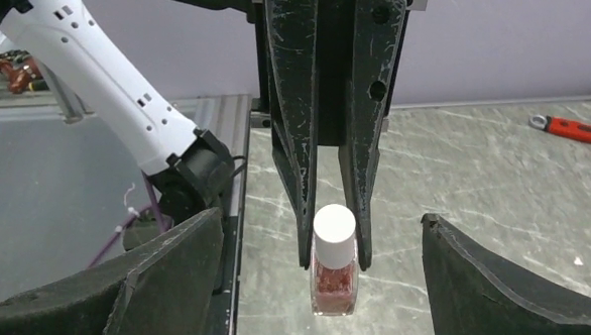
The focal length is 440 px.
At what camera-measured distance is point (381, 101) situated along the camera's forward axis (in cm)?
19.6

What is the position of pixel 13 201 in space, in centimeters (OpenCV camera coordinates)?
(-40.3, 4.9, 66.5)

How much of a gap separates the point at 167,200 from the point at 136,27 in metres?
0.36

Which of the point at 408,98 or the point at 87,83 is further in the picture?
the point at 408,98

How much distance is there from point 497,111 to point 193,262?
75.2cm

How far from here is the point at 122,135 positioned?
0.48 meters

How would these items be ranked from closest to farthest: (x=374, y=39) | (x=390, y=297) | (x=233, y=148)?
(x=374, y=39), (x=390, y=297), (x=233, y=148)

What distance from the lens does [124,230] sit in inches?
23.83

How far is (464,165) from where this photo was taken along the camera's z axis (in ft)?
2.17

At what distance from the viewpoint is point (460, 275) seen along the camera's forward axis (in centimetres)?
9.4

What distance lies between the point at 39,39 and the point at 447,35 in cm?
59.6

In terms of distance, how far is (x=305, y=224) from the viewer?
19.9cm

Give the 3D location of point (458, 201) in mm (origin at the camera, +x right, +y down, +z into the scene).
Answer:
(236, 49, 614)

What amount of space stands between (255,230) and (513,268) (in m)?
0.52

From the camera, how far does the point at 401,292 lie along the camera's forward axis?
0.52 metres

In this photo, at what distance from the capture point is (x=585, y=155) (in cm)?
66.2

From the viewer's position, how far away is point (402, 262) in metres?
0.55

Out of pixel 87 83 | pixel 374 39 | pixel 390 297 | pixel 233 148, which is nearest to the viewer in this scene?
pixel 374 39

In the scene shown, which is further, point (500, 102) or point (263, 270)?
point (500, 102)

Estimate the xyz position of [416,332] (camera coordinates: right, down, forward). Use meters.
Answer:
(0.137, 0.187, 0.485)

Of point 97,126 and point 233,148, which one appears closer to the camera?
point 233,148

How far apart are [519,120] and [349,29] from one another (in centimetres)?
64.9

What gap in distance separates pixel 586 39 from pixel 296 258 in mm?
654
